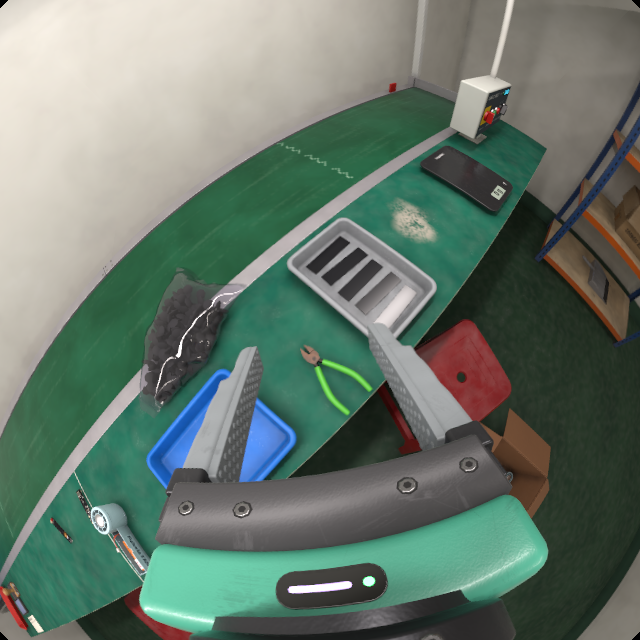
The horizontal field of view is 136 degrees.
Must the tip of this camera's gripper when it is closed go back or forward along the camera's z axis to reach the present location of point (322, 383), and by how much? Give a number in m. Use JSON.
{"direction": "forward", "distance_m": 0.215}

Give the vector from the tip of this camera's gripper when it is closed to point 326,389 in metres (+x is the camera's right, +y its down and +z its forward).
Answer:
(0.013, 0.083, 0.211)

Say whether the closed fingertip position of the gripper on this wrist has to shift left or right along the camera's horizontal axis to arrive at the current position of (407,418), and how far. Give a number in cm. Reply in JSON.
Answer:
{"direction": "right", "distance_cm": 3.9}

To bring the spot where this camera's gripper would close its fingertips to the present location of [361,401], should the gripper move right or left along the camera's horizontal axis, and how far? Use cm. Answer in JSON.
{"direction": "right", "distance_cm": 6.4}

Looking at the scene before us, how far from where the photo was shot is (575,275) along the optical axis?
1.12 m

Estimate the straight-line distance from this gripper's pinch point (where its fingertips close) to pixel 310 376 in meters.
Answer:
0.24

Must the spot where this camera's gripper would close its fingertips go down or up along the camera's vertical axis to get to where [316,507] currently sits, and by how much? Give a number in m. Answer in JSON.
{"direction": "down", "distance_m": 0.023}

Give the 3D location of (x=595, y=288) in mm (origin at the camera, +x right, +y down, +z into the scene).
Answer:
(1745, -199, 1056)

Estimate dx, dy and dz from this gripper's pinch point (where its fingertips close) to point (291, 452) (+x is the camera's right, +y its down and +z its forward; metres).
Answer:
(-0.038, 0.174, 0.188)

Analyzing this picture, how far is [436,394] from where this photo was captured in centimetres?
8.9

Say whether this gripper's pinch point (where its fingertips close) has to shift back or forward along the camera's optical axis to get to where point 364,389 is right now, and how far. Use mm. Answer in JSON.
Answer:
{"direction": "forward", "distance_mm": 216}

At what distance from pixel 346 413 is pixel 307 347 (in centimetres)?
11.4

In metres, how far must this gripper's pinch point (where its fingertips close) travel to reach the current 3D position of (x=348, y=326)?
0.26

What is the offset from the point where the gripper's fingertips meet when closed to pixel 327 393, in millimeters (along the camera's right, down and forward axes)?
(14, 88, 209)

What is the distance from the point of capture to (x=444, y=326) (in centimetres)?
118.3

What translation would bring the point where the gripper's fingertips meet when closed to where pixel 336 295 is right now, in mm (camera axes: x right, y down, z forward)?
(31, -58, 274)

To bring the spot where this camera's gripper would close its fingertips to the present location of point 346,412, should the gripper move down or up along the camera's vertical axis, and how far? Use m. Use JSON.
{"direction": "down", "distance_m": 0.114}

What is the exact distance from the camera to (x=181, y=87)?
0.42 meters
